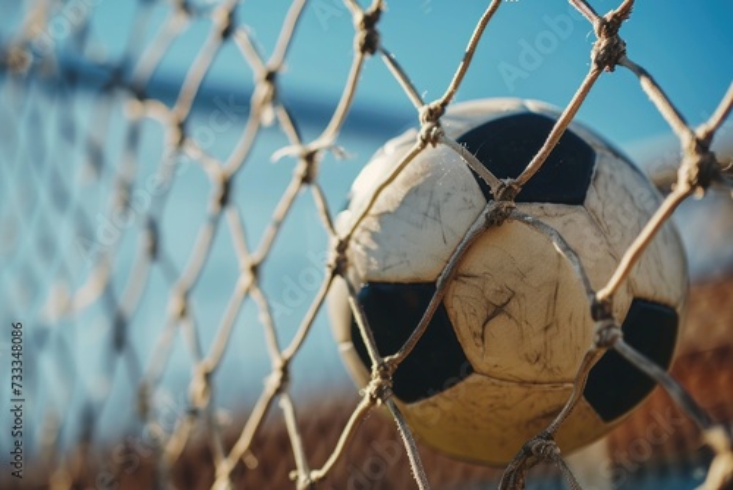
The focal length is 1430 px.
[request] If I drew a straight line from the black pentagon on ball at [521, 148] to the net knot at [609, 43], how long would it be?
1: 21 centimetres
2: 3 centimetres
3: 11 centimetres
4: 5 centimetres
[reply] 3
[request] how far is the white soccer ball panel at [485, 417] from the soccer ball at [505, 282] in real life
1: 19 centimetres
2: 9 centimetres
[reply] 2
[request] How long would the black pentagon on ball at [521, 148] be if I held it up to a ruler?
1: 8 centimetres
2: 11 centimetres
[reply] 1
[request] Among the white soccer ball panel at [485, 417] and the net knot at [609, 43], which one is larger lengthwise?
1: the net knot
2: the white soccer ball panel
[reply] 2
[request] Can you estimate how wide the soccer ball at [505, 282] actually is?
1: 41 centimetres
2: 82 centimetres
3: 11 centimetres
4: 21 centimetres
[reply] 4
